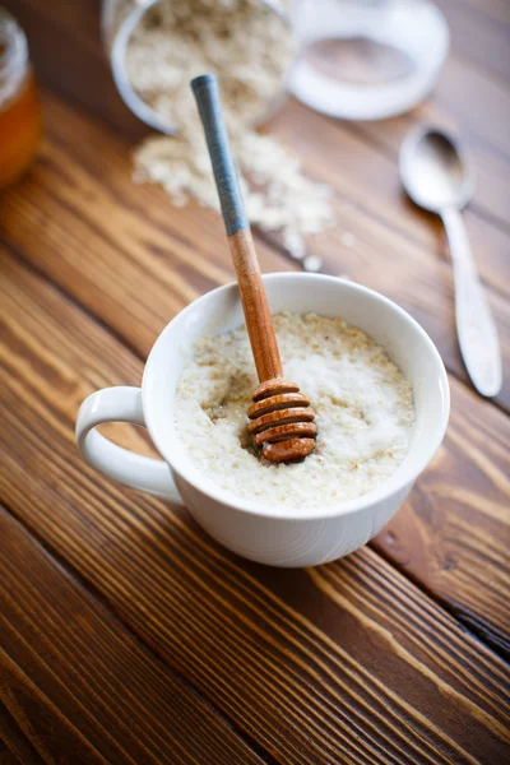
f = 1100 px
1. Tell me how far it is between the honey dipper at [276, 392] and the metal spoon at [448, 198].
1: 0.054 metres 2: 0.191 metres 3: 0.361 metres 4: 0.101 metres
2
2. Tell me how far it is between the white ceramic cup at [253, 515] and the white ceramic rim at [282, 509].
0.011 metres.
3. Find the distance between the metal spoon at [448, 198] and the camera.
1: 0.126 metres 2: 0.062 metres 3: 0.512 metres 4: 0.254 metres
3
